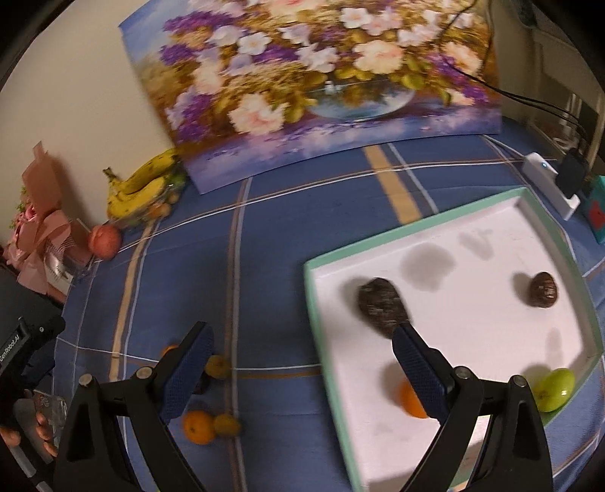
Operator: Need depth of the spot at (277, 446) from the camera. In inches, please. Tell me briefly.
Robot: In this image, the depth of the spot at (277, 446) is roughly 6.2 inches.
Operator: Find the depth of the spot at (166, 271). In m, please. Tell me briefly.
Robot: The spot at (166, 271) lies at roughly 0.308 metres from the camera.
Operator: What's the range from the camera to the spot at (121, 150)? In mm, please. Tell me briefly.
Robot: Measured from the camera, the spot at (121, 150) is 346 millimetres away.
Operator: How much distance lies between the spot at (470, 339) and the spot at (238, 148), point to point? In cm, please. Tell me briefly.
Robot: The Euclidean distance from the spot at (470, 339) to the spot at (238, 148) measures 39.3 centimetres.
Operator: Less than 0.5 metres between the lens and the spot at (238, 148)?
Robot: yes
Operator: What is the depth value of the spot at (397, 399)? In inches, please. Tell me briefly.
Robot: The spot at (397, 399) appears at a camera distance of 6.1 inches.
